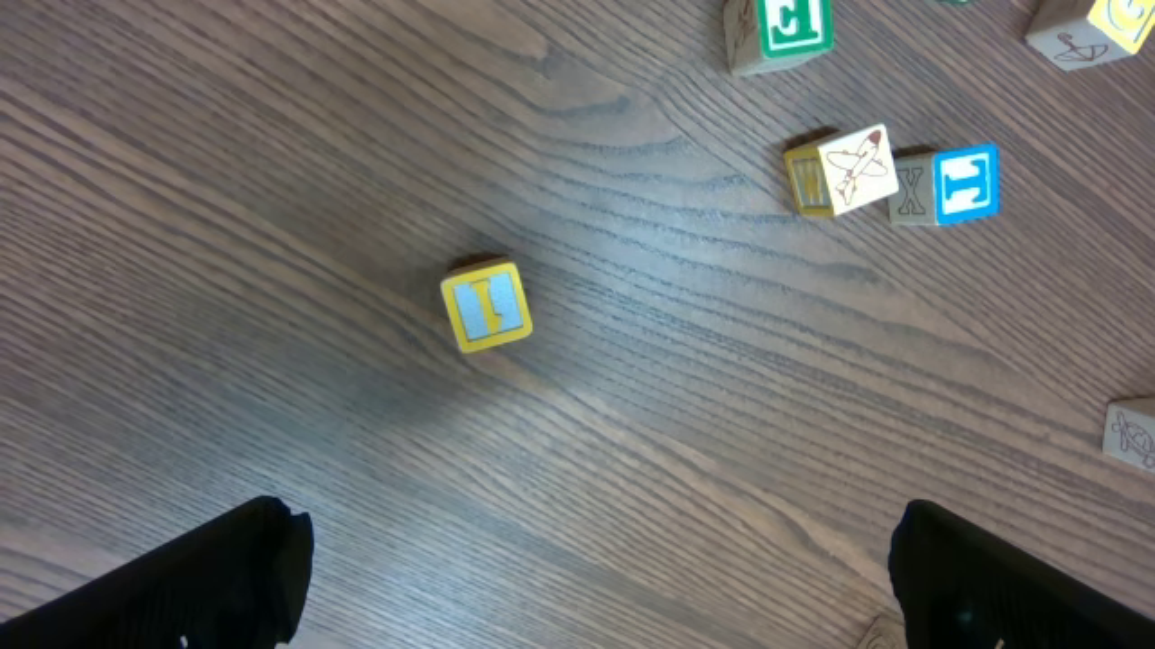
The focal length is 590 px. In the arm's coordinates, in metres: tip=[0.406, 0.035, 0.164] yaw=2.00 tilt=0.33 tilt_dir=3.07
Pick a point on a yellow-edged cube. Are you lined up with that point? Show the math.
Yellow-edged cube: pixel (840, 170)
Going straight down, the gripper lands at: (515, 339)
Gap right in the picture ≈ 0.129 m
Gap up in the picture ≈ 0.074 m
Picture right, in the arm's axes = (cos(yaw), sin(yaw)) = (cos(2.00), sin(2.00)) = (-0.416, 0.909)
Picture up, in the arm's axes = (-sin(yaw), cos(yaw)) = (-0.909, -0.416)
Move = gap right × picture right + gap up × picture up = 0.129 × (-0.416, 0.909) + 0.074 × (-0.909, -0.416) = (-0.121, 0.086) m
Goal = tip + move = (0.406, 0.035) + (-0.121, 0.086) = (0.285, 0.121) m
Length of the move = √((-0.121)² + 0.086²) = 0.148 m
Lined up (within 0.02 m)? 0.148 ≥ 0.02, so no
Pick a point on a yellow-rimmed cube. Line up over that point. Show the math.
Yellow-rimmed cube: pixel (482, 294)
Going straight down, the gripper lands at: (515, 339)
Gap right in the picture ≈ -0.015 m
Gap up in the picture ≈ 0.023 m
Picture right, in the arm's axes = (cos(yaw), sin(yaw)) = (cos(2.00), sin(2.00)) = (-0.416, 0.909)
Picture up, in the arm's axes = (-sin(yaw), cos(yaw)) = (-0.909, -0.416)
Move = gap right × picture right + gap up × picture up = -0.015 × (-0.416, 0.909) + 0.023 × (-0.909, -0.416) = (-0.015, -0.023) m
Goal = tip + move = (0.406, 0.035) + (-0.015, -0.023) = (0.391, 0.012) m
Length of the move = √((-0.015)² + (-0.023)²) = 0.027 m
Lined up before moving (within 0.02 m)? 0.027 ≥ 0.02, so no
